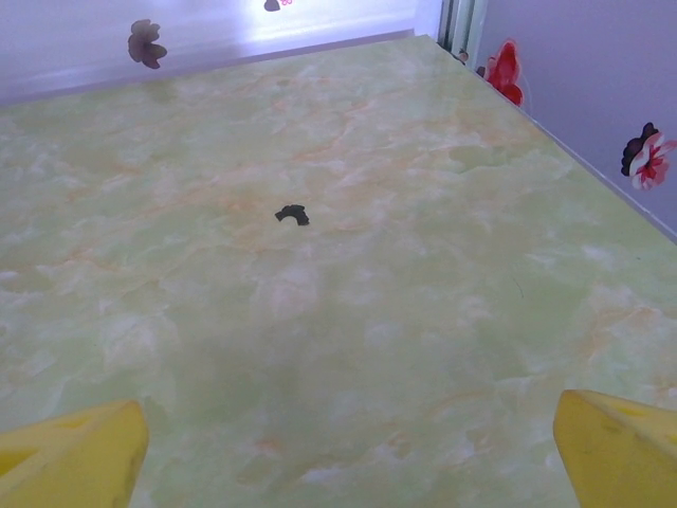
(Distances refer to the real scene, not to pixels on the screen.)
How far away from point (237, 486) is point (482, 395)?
10.0 centimetres

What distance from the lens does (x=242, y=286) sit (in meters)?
0.209

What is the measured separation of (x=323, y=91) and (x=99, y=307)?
0.240m

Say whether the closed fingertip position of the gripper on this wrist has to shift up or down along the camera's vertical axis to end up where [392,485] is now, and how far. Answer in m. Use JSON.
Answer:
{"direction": "down", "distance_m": 0.046}

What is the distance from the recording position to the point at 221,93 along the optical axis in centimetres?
35.0

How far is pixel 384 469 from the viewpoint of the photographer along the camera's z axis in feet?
0.490

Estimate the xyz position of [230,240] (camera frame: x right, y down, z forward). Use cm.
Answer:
(-6.3, -0.8, 23.1)

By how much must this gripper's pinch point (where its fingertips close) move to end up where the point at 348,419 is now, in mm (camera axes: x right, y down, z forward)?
(1, 29, 69)

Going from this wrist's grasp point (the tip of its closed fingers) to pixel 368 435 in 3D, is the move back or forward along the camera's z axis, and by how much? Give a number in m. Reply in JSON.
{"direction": "forward", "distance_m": 0.065}

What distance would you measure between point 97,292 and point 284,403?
0.387ft

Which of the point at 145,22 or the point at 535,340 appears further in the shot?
the point at 145,22

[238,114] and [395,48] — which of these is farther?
[395,48]

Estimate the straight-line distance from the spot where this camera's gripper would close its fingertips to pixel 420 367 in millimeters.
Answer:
90

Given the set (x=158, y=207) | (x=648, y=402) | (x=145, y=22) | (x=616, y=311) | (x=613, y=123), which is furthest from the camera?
(x=145, y=22)

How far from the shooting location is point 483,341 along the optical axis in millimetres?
183

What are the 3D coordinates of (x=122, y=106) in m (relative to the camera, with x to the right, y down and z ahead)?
(-0.184, -0.124, 0.343)

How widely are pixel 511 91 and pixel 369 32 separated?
15.9 cm

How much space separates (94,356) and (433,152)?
229 millimetres

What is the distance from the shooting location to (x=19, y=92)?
0.369 meters

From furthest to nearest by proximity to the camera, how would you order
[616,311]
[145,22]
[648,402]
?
[145,22]
[616,311]
[648,402]

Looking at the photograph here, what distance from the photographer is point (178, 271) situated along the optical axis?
218 millimetres

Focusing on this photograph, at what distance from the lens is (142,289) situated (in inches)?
8.28

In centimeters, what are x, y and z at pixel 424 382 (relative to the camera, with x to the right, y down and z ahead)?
(3.5, 5.3, 17.1)

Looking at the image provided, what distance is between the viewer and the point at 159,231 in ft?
0.784

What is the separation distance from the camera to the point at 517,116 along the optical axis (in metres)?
0.307

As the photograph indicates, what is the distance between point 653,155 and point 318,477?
0.311 metres
